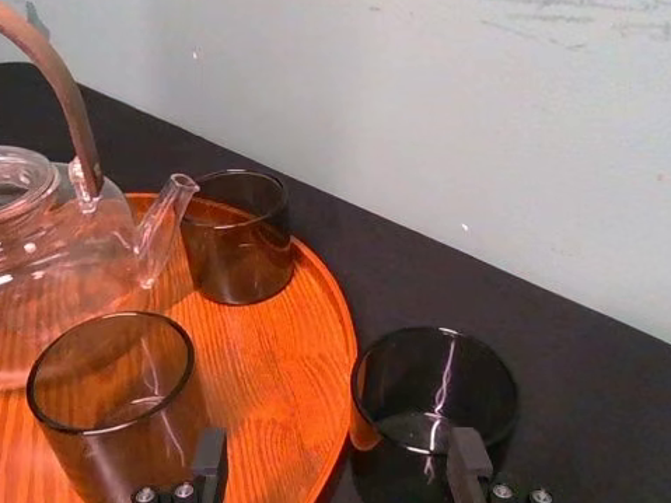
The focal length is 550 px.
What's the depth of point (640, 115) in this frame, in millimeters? Depth: 286mm.
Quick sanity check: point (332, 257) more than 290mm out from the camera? Yes
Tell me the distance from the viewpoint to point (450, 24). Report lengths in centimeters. Around 33.3cm.
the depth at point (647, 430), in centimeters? That's 26.8cm.
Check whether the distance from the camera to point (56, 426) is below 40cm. Yes
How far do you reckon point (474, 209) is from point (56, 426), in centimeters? Straight line: 28.6cm.
